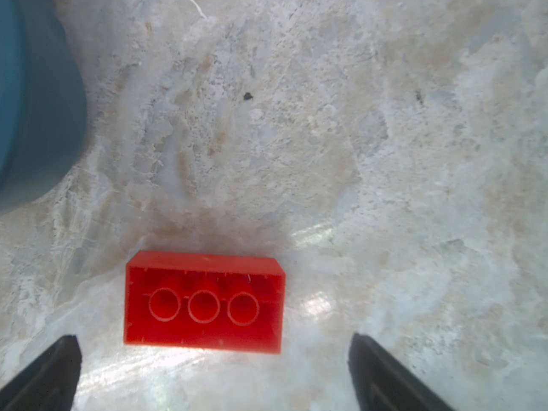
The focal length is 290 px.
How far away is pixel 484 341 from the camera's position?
166mm

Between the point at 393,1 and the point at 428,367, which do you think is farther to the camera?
the point at 428,367

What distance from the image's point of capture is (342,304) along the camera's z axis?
15.1 centimetres

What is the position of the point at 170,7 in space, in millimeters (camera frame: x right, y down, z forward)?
(-47, -84, 118)

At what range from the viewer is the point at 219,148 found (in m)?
0.13

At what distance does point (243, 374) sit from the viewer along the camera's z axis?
14.5 cm

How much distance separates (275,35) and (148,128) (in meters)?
0.07

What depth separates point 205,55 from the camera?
0.407ft

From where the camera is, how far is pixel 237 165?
0.436 ft

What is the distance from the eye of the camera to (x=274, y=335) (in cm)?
12.3

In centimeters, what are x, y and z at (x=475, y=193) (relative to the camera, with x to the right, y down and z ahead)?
(9.2, -0.6, 15.7)

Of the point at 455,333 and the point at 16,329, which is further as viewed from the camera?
the point at 455,333

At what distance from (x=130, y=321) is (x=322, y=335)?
0.299ft

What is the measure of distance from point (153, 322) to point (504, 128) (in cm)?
17.8

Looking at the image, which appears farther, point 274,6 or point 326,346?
point 326,346

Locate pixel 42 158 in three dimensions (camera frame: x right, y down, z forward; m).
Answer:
(-0.075, -0.014, 0.079)

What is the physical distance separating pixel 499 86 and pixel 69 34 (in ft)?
0.65

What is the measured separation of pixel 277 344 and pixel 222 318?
24 millimetres

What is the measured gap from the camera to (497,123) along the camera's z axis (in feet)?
0.51

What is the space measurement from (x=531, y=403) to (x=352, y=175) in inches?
5.42

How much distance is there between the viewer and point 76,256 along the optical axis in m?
0.12
